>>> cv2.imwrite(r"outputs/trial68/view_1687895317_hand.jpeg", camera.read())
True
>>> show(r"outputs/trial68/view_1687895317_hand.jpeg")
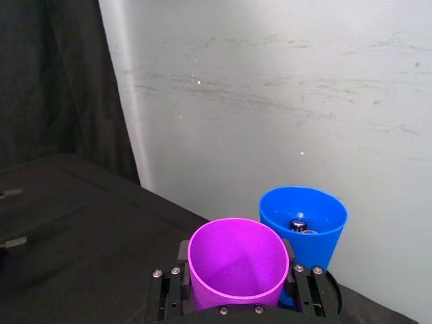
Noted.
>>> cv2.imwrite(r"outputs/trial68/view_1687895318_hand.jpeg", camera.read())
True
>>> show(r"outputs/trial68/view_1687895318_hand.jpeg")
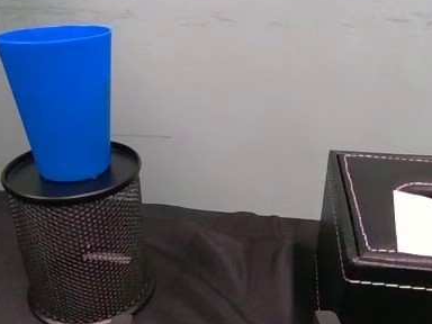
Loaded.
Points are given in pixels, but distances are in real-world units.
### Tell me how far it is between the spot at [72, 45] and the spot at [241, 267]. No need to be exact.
Roughly 8 inches

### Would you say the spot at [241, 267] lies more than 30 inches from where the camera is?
No

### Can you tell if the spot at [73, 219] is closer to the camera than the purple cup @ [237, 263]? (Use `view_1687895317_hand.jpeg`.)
No

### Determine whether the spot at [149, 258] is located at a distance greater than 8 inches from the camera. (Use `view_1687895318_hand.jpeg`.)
Yes

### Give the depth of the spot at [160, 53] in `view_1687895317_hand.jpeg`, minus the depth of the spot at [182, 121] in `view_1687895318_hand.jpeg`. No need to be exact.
4 inches

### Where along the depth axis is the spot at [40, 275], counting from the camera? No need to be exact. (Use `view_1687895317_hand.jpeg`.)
Roughly 14 inches

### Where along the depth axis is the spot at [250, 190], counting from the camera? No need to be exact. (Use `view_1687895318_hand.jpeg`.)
Roughly 29 inches

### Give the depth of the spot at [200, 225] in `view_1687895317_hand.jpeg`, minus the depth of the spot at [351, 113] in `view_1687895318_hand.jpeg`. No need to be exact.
-8 inches

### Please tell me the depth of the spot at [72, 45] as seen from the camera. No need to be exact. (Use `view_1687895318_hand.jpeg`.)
Roughly 9 inches

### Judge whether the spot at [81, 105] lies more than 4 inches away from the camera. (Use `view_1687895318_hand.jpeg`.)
Yes

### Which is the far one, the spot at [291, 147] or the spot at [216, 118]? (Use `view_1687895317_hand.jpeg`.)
The spot at [216, 118]

